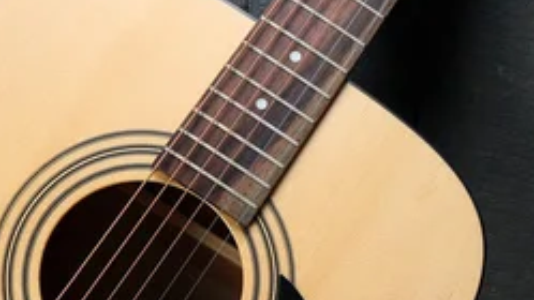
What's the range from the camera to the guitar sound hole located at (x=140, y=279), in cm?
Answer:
I'd estimate 93.6 cm.
